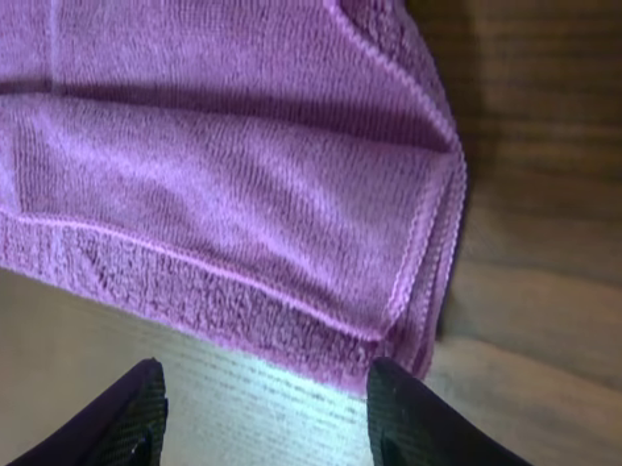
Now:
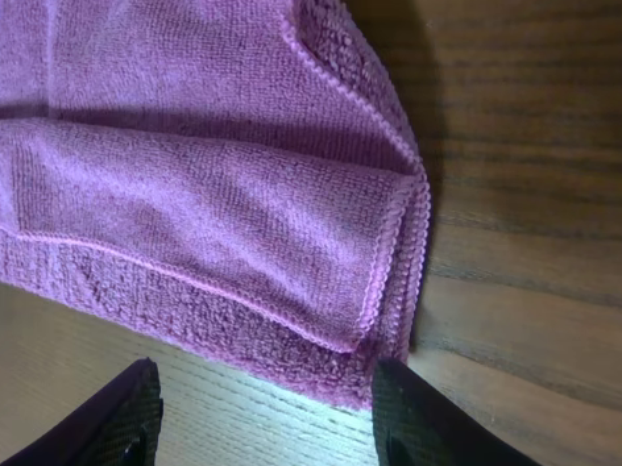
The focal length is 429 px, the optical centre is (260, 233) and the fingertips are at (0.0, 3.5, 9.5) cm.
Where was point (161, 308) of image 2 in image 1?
[172, 294]
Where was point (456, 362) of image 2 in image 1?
[484, 351]
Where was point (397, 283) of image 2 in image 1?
[427, 268]
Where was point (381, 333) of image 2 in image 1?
[409, 320]
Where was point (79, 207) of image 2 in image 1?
[85, 188]
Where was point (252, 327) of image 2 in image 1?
[271, 313]
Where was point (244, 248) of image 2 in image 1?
[265, 231]
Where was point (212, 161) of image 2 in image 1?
[233, 138]
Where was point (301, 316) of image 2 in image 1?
[325, 303]
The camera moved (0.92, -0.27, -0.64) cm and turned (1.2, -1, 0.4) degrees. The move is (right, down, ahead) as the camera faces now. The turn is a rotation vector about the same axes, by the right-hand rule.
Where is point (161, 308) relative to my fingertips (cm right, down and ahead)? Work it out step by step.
Match in image 1: (172, 294)
Lens distortion: small
With the camera's turn undone = (172, 294) rotated by (-1.2, 1, -0.4) degrees = (180, 304)
Parallax in x = 180 - 161 = 19 px
Pixels from centre = 180 - 260 = -80 px
Depth = (focal length * move right - pixels from centre * move ahead) / parallax = (429 * 0.92 - (-80) * (-0.64)) / 19 = (394.68 - 51.2) / 19 = 343.48 / 19 = 18.1 cm
Right of the camera = (x - centre x) * depth / focal length = (161 - 260) * 18.1 / 429 = -4.2 cm
Down from the camera = (y - centre y) * depth / focal length = (308 - 233) * 18.1 / 429 = 3.2 cm
Offset = (right, down, depth) - fingertips = (-4.2, 3.2, 18.1) - (0.0, 3.5, 9.5) = (-4.2, -0.3, 8.6) cm
Is that point where the fingertips would close? no
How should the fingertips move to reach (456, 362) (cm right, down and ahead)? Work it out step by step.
Match in image 1: (484, 351)
Lens distortion: small
With the camera's turn undone = (484, 351) rotated by (-1.2, 1, -0.4) degrees = (496, 360)
Parallax in x = 496 - 456 = 40 px
Pixels from centre = 496 - 260 = 236 px
Depth = (focal length * move right - pixels from centre * move ahead) / parallax = (429 * 0.92 - 236 * (-0.64)) / 40 = (394.68 - (-151.04)) / 40 = 545.72 / 40 = 13.6 cm
Right of the camera = (x - centre x) * depth / focal length = (456 - 260) * 13.6 / 429 = 6.2 cm
Down from the camera = (y - centre y) * depth / focal length = (362 - 233) * 13.6 / 429 = 4.1 cm
Offset = (right, down, depth) - fingertips = (6.2, 4.1, 13.6) - (0.0, 3.5, 9.5) = (6.2, 0.6, 4.1) cm
Is that point where the fingertips would close? no
